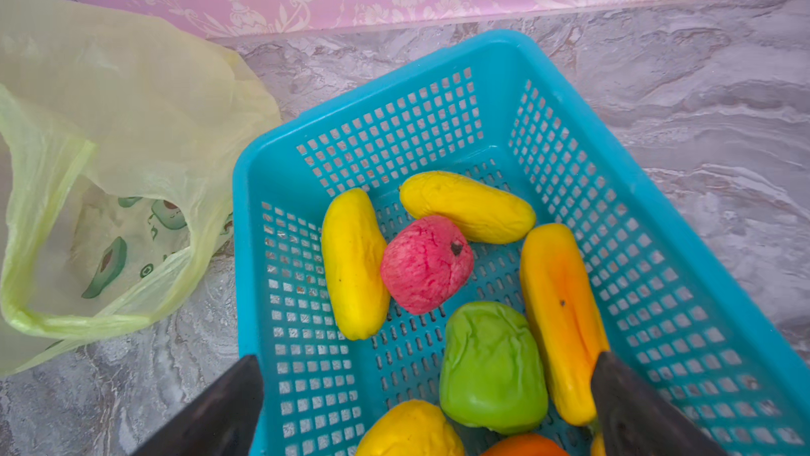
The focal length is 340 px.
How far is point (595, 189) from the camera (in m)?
0.233
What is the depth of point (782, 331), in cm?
23.6
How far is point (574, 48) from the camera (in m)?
0.399
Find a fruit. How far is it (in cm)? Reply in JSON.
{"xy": [427, 264], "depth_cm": 24.4}
